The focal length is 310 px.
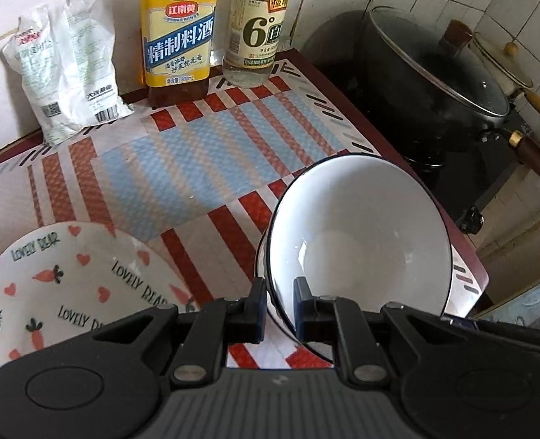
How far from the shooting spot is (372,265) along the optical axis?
0.187 metres

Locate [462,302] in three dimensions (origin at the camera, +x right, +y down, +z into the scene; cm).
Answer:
(20.9, 9.2, 27.9)

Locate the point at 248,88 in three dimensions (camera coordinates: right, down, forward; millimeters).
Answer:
(-28, -163, 359)

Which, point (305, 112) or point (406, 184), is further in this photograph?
point (305, 112)

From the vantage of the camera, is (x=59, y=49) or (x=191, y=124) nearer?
(x=59, y=49)

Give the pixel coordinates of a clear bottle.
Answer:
[255, 28]

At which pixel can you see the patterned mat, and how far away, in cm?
[199,156], 29.6 cm

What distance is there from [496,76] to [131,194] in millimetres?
760

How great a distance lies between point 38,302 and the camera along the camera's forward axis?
0.587 feet

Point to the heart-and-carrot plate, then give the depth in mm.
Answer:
(68, 282), 192 mm

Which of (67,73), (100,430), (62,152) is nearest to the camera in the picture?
(100,430)

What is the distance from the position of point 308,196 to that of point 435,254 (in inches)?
3.46

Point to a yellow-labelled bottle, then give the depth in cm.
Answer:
[177,36], 24.6 cm

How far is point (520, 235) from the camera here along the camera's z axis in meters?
0.768

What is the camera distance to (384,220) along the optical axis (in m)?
0.186

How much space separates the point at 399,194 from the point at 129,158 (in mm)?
245

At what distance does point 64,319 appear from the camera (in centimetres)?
18.1

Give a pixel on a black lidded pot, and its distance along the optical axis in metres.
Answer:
[431, 77], 0.284 metres

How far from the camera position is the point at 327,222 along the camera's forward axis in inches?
6.95

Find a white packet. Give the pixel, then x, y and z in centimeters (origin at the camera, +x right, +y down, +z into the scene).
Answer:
[68, 69], at (-19.5, -14.2, 22.1)

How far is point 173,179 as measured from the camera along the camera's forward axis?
10.94 inches

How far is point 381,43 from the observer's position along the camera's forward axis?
1.034ft

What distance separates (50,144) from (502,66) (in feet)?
2.767
